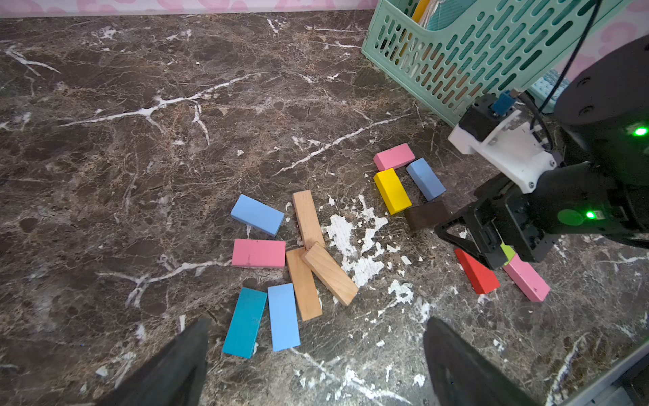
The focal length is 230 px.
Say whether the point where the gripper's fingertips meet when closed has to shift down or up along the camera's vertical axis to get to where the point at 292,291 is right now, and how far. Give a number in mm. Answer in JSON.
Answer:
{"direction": "down", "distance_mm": 44}

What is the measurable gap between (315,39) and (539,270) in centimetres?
52.9

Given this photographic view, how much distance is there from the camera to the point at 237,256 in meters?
0.263

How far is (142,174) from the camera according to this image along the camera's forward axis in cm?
29.2

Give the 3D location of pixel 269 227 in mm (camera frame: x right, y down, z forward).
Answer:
(-59, 30, 282)

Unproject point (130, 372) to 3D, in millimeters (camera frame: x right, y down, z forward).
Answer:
(-181, 156, 220)

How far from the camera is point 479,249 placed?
223 mm

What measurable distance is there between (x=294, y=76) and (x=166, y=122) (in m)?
0.214

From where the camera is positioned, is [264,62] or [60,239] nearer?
[60,239]

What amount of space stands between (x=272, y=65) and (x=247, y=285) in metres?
0.342

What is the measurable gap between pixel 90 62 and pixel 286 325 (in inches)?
17.80

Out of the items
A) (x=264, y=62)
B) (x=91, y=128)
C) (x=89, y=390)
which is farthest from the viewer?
(x=264, y=62)

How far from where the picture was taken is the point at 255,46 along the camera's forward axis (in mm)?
407

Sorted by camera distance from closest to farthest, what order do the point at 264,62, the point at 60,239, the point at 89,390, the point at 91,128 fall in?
the point at 89,390, the point at 60,239, the point at 91,128, the point at 264,62

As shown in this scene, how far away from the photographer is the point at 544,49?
28.4 centimetres

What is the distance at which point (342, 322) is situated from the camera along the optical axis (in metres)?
0.268

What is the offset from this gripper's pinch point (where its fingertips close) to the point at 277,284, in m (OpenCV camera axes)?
(-0.048, 0.042, 0.178)

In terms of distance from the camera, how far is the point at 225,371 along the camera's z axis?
9.21 inches

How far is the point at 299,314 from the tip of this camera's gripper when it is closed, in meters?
0.184

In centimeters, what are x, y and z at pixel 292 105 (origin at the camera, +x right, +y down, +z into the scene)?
(-4.1, -14.8, 37.3)

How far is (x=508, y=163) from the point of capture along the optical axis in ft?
0.694

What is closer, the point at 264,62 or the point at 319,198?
the point at 319,198

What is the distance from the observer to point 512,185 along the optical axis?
21.5 centimetres

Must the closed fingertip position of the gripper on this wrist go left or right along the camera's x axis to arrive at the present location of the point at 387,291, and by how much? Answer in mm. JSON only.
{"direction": "right", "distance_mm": 90}

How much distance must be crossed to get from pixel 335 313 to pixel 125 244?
0.254 m

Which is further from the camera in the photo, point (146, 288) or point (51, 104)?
point (51, 104)

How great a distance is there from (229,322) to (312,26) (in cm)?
50.5
